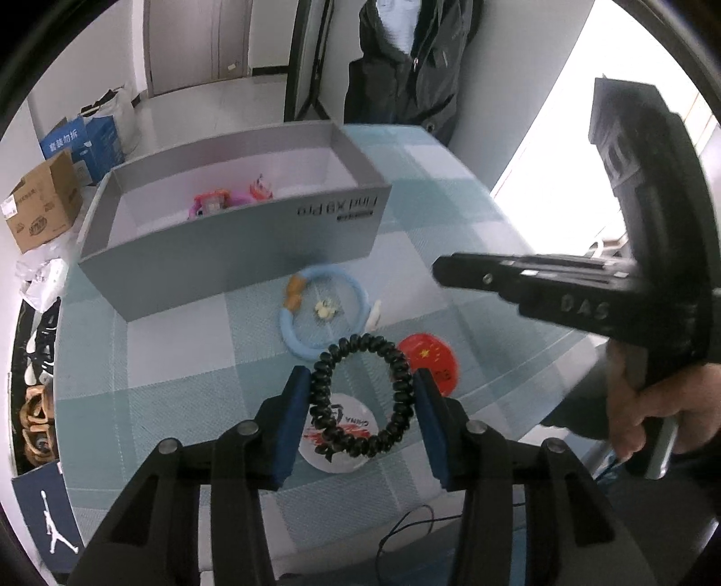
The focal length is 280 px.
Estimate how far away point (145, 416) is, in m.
0.112
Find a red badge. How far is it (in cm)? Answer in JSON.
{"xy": [433, 361], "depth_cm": 15.6}
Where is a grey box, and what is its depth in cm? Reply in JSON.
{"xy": [225, 253], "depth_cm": 13.5}
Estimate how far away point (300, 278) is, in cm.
16.8
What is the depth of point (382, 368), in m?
0.157
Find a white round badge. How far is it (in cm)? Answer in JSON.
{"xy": [332, 466], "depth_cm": 11.9}
